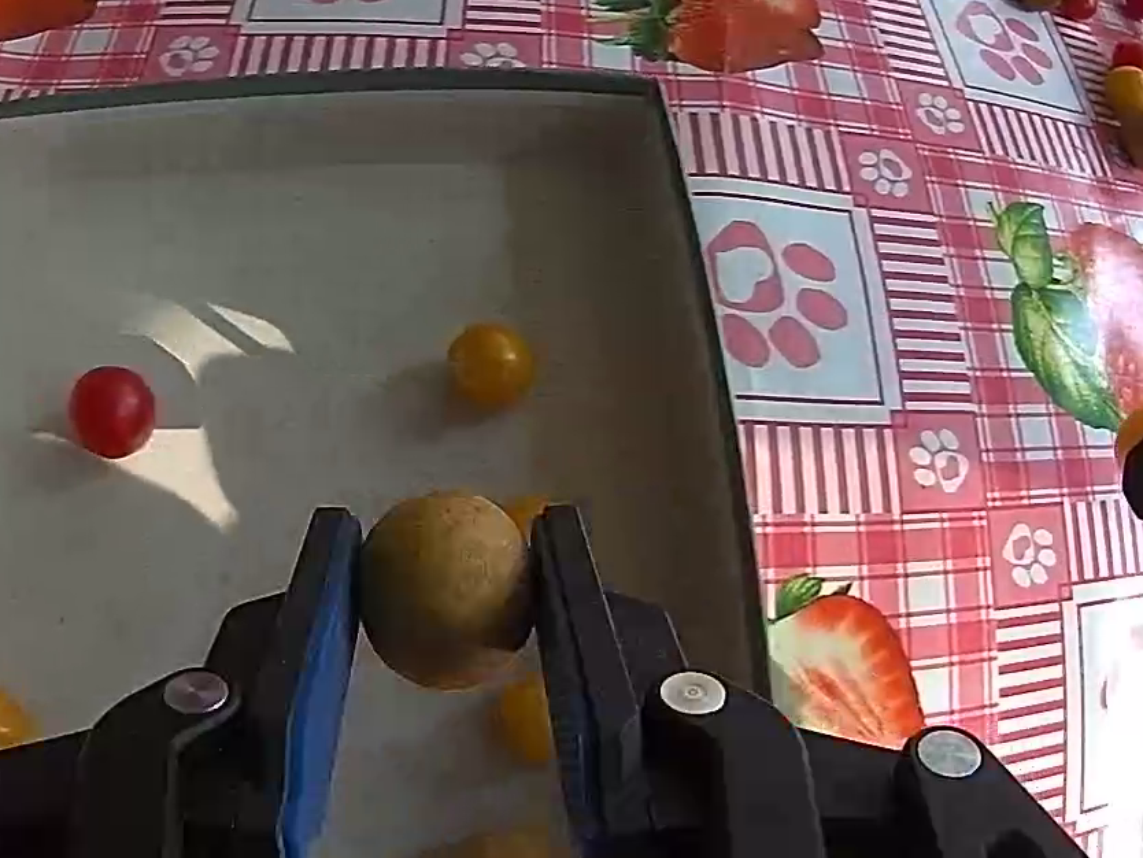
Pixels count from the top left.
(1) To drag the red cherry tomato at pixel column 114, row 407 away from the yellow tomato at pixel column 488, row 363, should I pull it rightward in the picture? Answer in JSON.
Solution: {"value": "no"}
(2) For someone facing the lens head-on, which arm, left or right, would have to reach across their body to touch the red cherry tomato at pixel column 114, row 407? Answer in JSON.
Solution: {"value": "left"}
